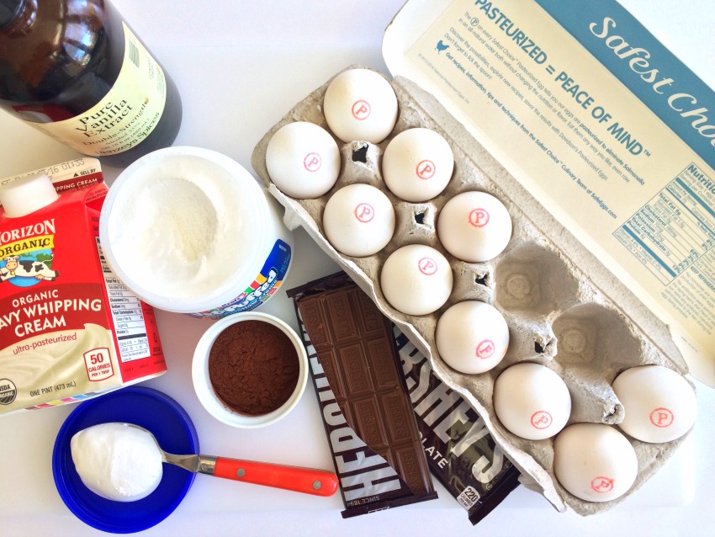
Operator: Is the metal spoon or is the white plastic tub the farther one from the camera?
Robot: the metal spoon
Operator: What's the camera's distance to the white ramekin? Give it in mm. A rough figure will do.
Robot: 397 millimetres
Operator: What distance separates the egg carton at 514,283 from the camera? Give it in mm. A rough figure will do.
Robot: 413 millimetres
Operator: The white egg at 655,403 is how far from the camera? Give it in mm. A rough figure will do.
Robot: 363 millimetres
Operator: For point 69,341 and point 502,61, whose distance to the camera is larger?
Robot: point 502,61
Operator: Is distance camera to the chocolate bar wrapper at 362,398 smaller than 550 millimetres?
Robot: yes
Operator: Estimate, in the real 3D scene, the distance from the white ramekin at 209,389 to the white egg at 655,403. Give it in mm. A rough figure will do.
Robot: 260 millimetres
